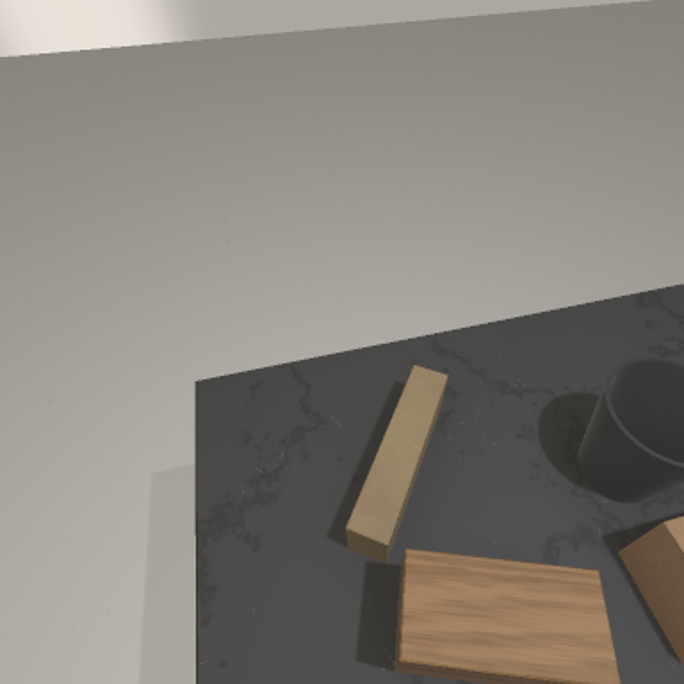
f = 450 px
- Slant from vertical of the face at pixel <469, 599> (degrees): 90
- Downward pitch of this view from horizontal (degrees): 50
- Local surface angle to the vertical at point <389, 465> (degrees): 90
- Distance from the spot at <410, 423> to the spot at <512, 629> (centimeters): 14
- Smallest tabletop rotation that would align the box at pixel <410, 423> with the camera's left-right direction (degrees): 66
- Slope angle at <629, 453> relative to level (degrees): 83
